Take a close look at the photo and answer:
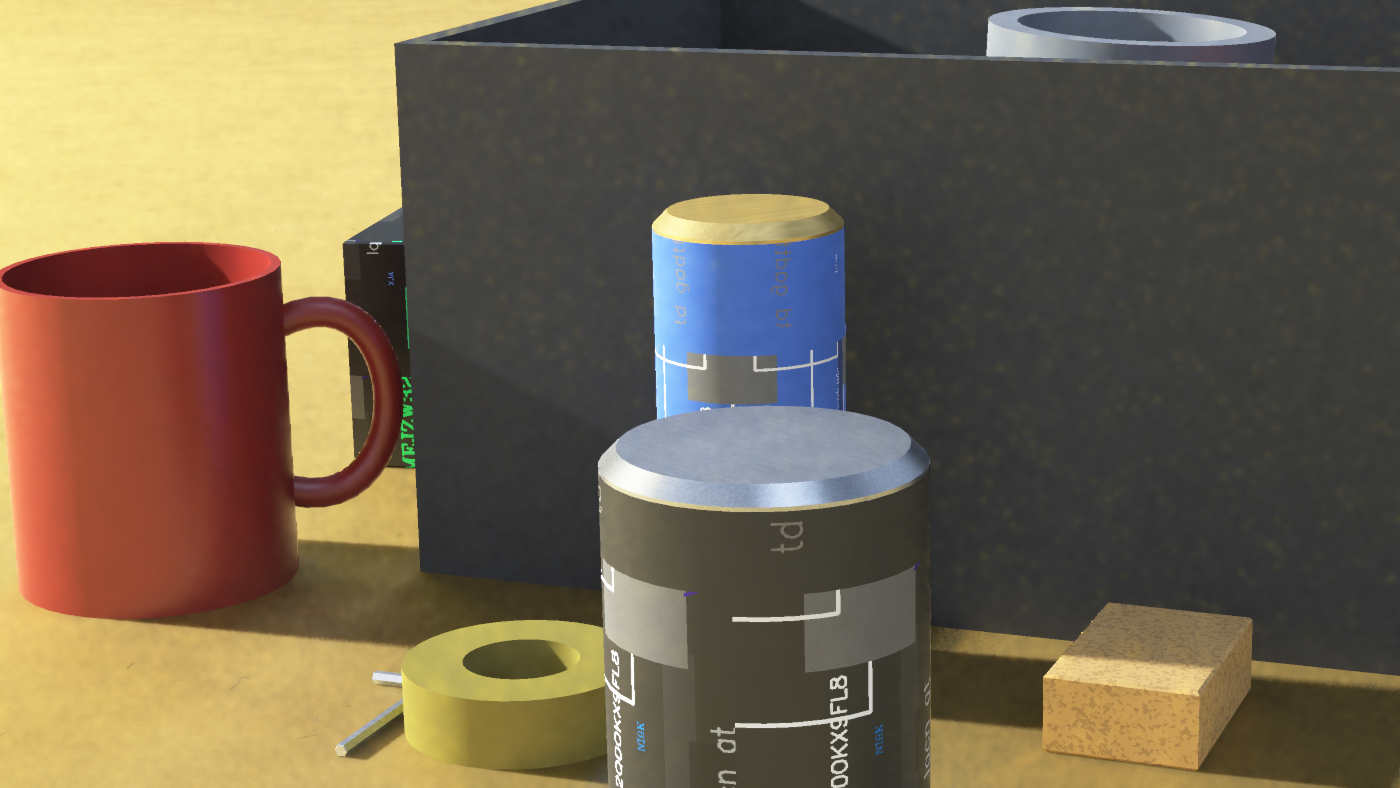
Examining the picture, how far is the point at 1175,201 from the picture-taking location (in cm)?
77.1

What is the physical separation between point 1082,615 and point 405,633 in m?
0.20

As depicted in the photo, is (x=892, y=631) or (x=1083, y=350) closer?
(x=892, y=631)

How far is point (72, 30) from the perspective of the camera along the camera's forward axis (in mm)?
2390

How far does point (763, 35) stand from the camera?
3.523 ft

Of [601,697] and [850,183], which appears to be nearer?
[601,697]

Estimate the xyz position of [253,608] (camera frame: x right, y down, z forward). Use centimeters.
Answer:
(-13.8, 6.7, 86.0)

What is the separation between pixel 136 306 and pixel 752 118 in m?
0.19

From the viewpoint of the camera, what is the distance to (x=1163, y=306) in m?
0.78

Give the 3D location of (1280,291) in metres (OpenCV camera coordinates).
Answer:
(0.160, -0.028, 0.766)

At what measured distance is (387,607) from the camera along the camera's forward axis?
85.8 centimetres

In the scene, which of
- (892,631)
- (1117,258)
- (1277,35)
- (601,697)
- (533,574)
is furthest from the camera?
(1277,35)

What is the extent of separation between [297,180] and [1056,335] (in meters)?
0.90

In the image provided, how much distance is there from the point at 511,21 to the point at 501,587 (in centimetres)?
18.6

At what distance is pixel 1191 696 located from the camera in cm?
71.0

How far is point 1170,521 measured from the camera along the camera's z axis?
0.79 metres

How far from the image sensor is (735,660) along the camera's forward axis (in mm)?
592
